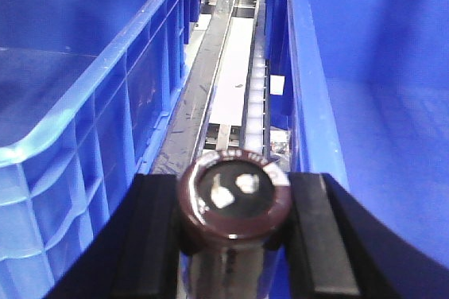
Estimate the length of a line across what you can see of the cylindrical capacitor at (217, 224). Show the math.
Real span ≈ 2.2 cm
Opposite edges: (183, 224), (281, 224)
Apparent span = 281 − 183 = 98 px
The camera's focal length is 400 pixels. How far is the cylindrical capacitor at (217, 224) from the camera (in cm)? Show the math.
Depth = focal length × real span ÷ apparent span = 400 × 2.2 ÷ 98 = 9.0 cm
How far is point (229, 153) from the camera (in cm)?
10.4
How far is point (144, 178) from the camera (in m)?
0.10
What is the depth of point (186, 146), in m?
0.44
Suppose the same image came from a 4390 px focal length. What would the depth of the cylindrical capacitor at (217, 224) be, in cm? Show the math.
Depth = focal length × real span ÷ apparent span = 4390 × 2.2 ÷ 98 = 98.6 cm
